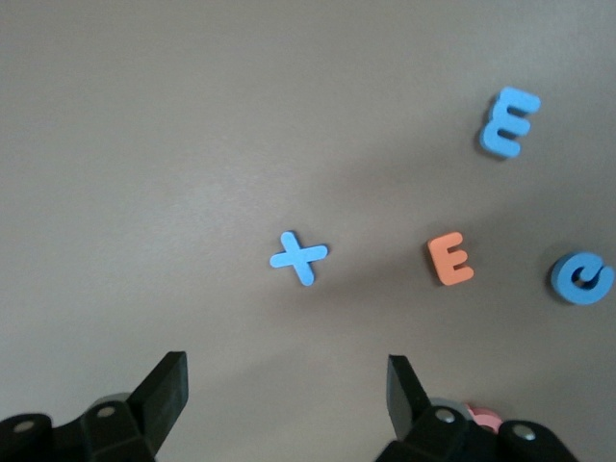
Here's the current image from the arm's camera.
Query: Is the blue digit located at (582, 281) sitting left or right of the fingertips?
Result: Right
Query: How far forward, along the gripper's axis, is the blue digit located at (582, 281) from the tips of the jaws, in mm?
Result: 75 mm
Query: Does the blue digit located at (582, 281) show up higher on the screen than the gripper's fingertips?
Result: Yes
